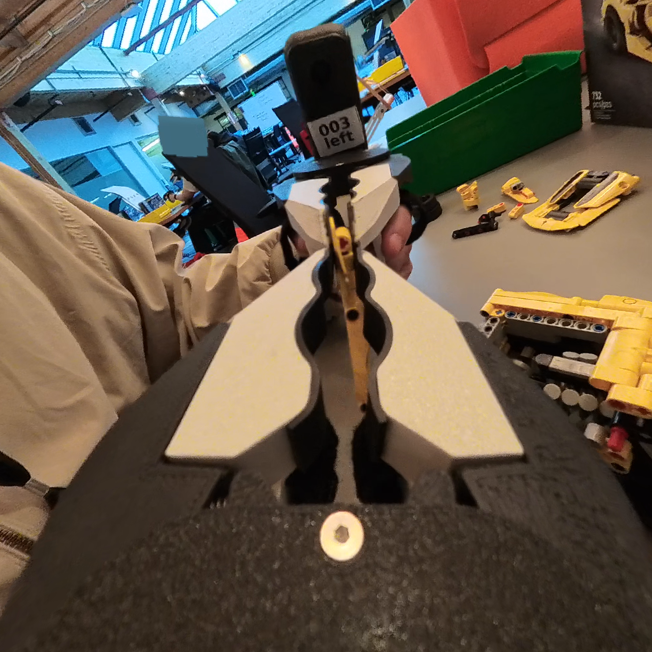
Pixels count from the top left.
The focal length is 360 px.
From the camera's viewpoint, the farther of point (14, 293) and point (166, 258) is point (166, 258).
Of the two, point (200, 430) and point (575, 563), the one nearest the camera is point (575, 563).
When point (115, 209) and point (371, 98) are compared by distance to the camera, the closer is point (371, 98).
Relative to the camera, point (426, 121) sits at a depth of 66 centimetres.
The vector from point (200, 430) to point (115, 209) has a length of 476 centimetres.
